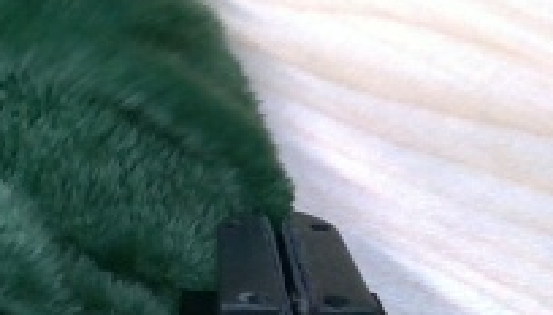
point (196,93) camera depth - 10.3 cm
straight-line distance point (66,215) to point (421,191) - 7.3 cm
estimated depth of point (272,175) - 10.4 cm
estimated depth of point (88,115) - 9.9 cm
camera-to-point (66,215) distance - 9.7 cm
real distance point (253,215) to point (196,93) - 2.4 cm
lens-to-point (421,191) distance - 12.9 cm
depth to point (248,180) - 10.4 cm
